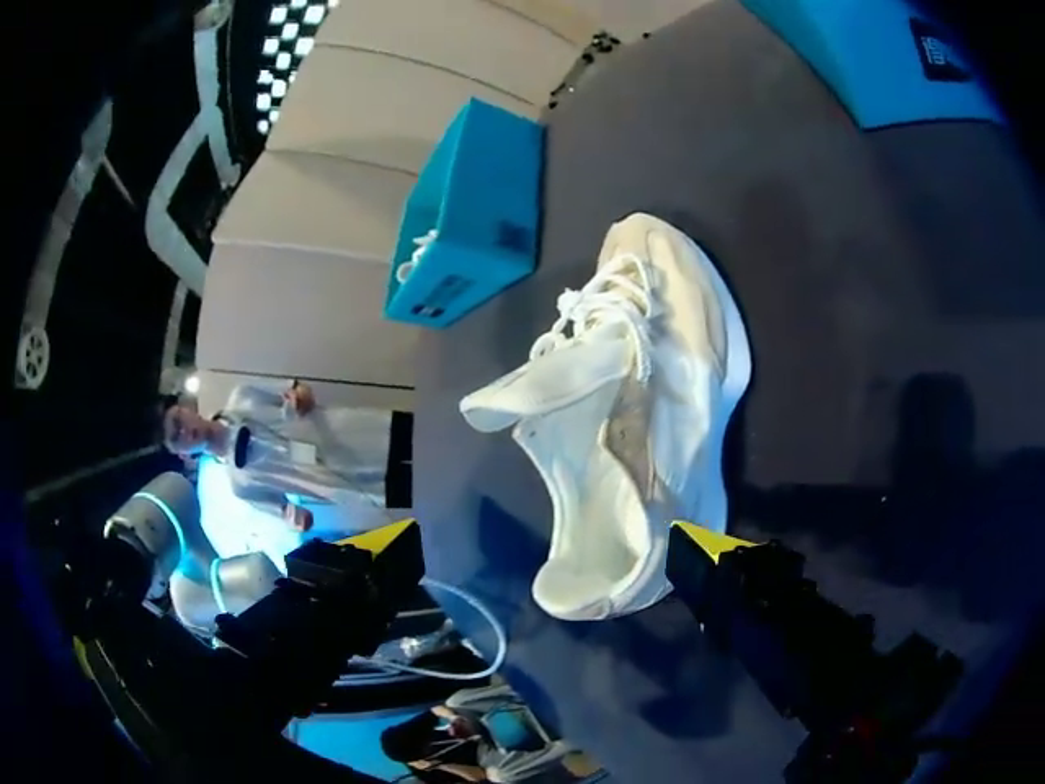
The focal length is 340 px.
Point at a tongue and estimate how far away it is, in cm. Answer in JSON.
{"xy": [578, 368], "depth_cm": 15.8}
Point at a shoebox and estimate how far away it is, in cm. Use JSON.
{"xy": [466, 244], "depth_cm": 37.3}
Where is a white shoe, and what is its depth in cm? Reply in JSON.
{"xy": [618, 407], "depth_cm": 16.0}
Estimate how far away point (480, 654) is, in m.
0.509
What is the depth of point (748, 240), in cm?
20.0
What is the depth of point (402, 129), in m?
1.551
